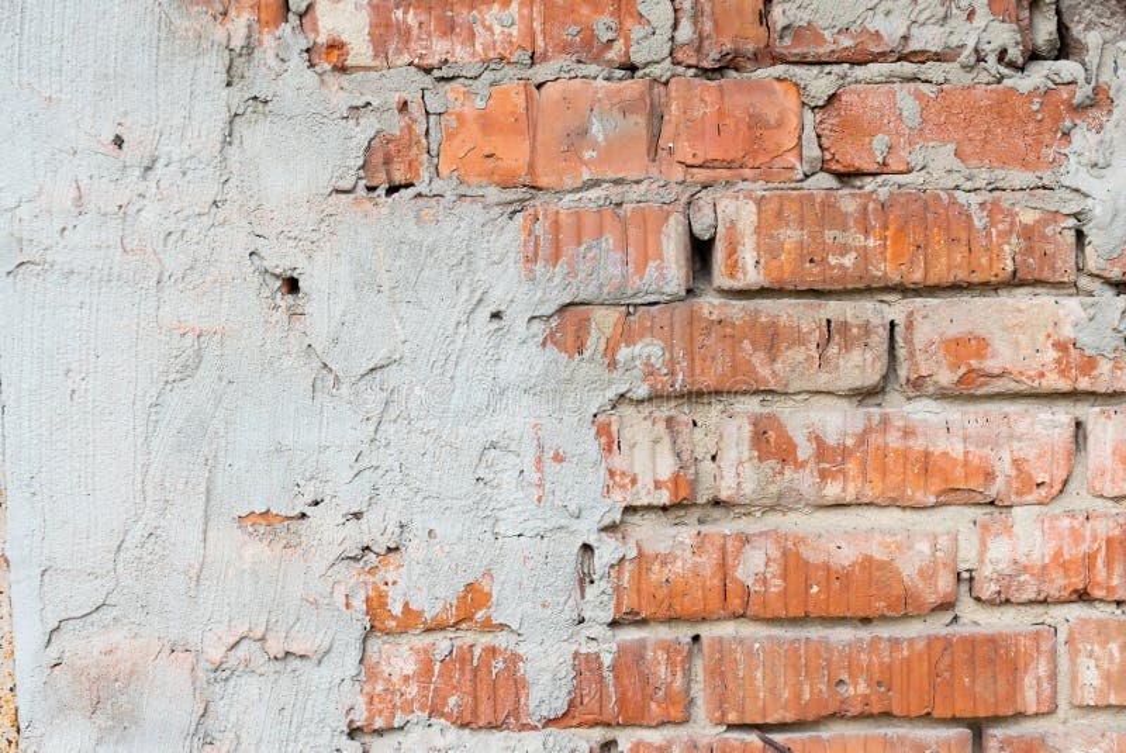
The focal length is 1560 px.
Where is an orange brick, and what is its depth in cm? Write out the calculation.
Position in the image: (893, 458)
Edges: (715, 458), (1073, 458)
Size in pixels = 1073 - 715 = 358 px
Actual size ≈ 25.1 cm
Distance = focal length · actual size / size in pixels = 1560 · 25.1 / 358 = 109.4 cm
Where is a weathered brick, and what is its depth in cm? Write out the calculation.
Position in the image: (884, 239)
Edges: (718, 239), (1073, 242)
Size in pixels = √((1073 - 718)² + (242 - 239)²) = 355 px
Actual size ≈ 24.9 cm
Distance = focal length · actual size / size in pixels = 1560 · 24.9 / 355 = 109.4 cm
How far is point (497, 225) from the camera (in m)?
1.095
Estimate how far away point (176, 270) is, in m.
1.089
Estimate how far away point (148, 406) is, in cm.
108.8
